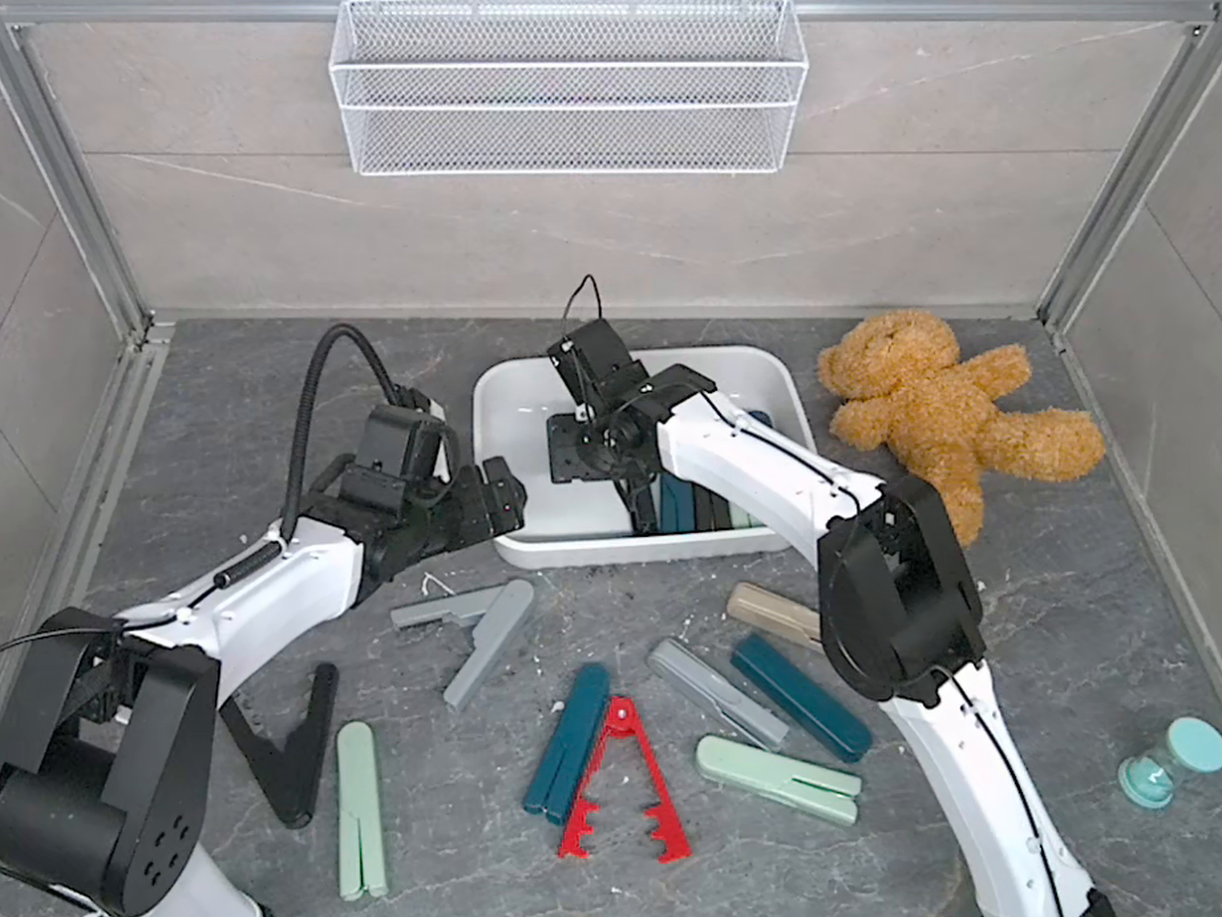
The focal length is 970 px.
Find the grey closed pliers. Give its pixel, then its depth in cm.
(752, 718), 86.5 cm
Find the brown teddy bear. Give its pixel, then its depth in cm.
(905, 383), 107.0 cm
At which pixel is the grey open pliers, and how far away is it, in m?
(502, 609), 0.953 m
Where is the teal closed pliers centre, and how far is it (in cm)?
(571, 752), 85.8 cm
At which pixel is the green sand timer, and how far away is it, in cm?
(1192, 743), 79.3 cm
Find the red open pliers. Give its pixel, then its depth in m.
(620, 720), 0.875 m
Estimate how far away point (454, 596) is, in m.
0.979
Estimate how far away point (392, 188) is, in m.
1.110
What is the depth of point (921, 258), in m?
1.211
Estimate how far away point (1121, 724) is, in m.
0.901
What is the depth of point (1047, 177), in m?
1.113
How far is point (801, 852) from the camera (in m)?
0.827
